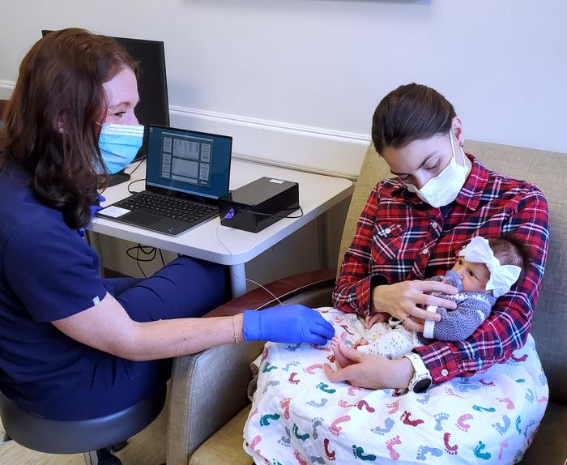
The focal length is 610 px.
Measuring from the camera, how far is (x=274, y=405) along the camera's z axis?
122 centimetres

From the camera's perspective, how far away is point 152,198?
1.86 m

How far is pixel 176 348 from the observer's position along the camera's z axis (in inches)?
50.8

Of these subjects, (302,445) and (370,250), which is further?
(370,250)

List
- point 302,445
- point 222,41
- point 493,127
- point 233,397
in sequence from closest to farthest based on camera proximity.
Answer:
point 302,445, point 233,397, point 493,127, point 222,41

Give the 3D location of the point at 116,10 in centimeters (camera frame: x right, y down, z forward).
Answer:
(-64, -85, 234)

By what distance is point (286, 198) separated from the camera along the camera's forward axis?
1719 mm

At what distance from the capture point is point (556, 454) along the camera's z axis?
4.27ft

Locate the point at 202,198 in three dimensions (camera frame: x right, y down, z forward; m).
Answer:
(-0.24, -0.10, 1.82)

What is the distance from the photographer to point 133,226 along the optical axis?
169 cm

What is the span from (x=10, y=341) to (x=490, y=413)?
95 cm

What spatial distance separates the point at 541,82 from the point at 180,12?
1.25 m

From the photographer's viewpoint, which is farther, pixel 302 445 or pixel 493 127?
pixel 493 127

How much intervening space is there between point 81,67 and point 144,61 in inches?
38.1

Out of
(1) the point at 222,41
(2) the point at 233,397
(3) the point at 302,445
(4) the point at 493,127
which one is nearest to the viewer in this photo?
(3) the point at 302,445

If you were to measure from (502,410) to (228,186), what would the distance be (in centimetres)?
98

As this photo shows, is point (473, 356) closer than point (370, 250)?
Yes

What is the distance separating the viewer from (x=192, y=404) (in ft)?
4.39

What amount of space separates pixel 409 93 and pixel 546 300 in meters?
0.58

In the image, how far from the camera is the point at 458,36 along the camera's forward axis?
1683mm

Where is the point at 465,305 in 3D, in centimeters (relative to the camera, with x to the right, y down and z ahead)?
(37, 15, 123)

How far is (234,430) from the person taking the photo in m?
1.41

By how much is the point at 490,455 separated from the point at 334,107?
1.20m
